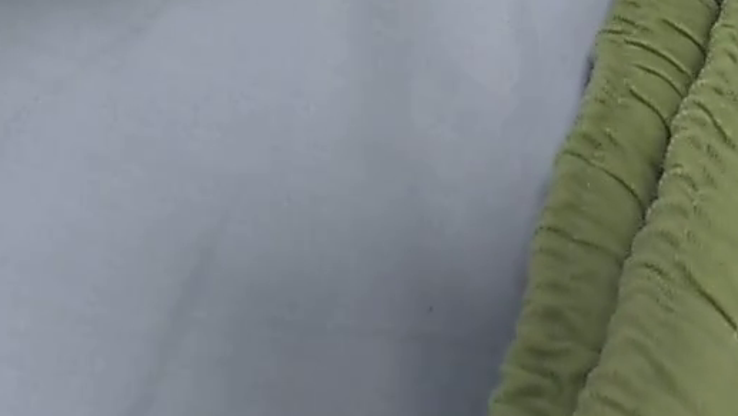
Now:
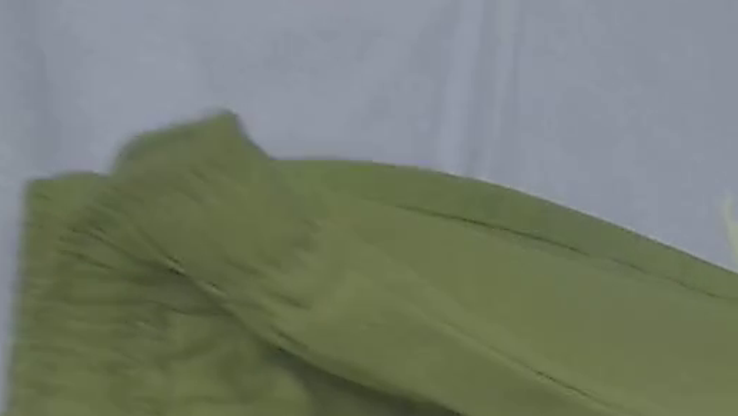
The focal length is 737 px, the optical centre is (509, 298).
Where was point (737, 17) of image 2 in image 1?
out of view
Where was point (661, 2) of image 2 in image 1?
out of view
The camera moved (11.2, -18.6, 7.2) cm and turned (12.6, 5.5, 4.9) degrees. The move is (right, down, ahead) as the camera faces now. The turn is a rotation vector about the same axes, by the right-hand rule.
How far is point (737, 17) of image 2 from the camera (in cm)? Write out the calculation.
Same point in image 1: out of view, so can't triangulate
Estimated depth ≈ 45.9 cm
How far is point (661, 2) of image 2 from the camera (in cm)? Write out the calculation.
Same point in image 1: out of view, so can't triangulate
Estimated depth ≈ 40.2 cm
